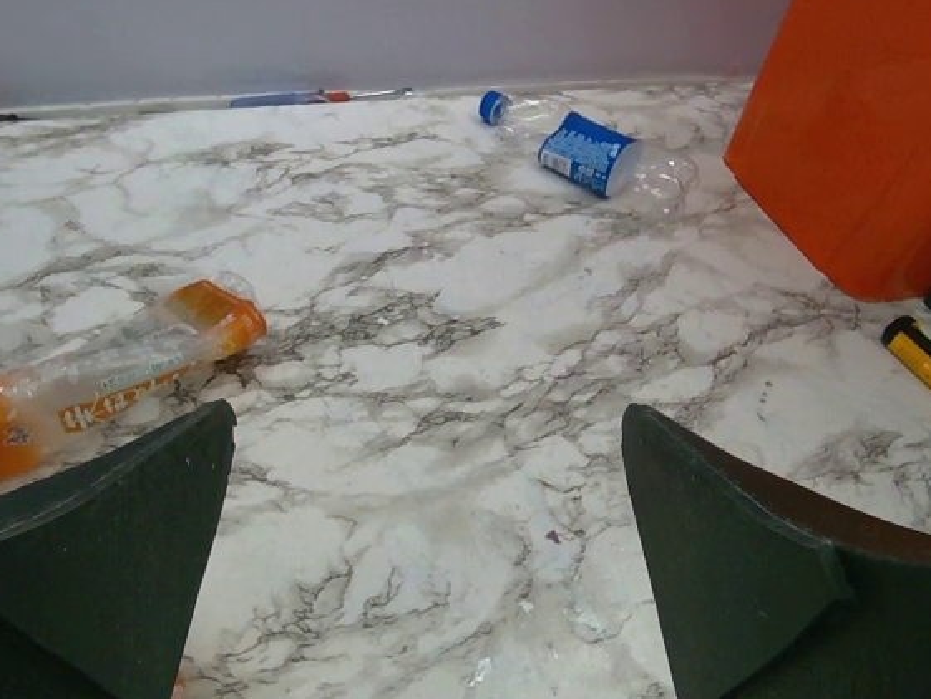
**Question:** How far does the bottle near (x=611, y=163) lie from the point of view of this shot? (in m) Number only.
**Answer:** 0.592

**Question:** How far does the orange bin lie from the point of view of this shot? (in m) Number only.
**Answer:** 0.541

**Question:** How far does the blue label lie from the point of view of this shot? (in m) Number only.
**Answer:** 0.607

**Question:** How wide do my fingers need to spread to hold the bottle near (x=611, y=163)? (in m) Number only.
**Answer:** 0.059

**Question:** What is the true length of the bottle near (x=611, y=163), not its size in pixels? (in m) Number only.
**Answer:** 0.223

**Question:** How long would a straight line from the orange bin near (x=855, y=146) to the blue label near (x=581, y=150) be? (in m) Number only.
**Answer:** 0.229

